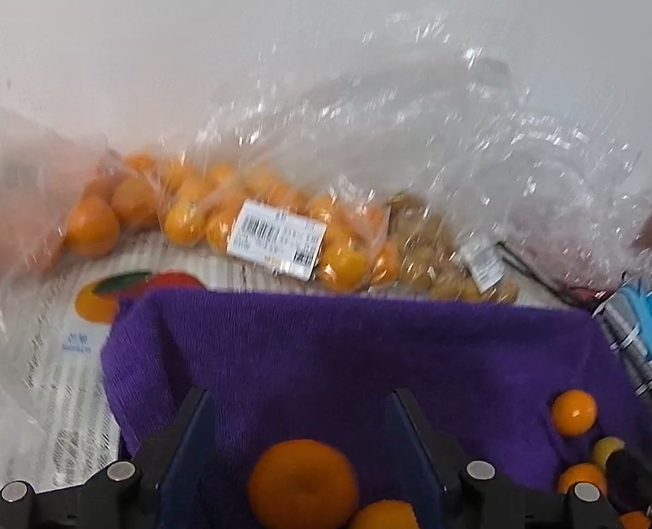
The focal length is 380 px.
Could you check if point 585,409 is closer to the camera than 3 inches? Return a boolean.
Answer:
False
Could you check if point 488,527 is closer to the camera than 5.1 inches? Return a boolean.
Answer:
True
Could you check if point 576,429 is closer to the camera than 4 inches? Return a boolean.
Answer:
False
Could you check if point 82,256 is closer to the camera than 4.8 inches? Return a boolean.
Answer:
False
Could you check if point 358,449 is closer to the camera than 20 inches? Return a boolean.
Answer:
True
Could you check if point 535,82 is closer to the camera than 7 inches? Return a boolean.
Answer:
False
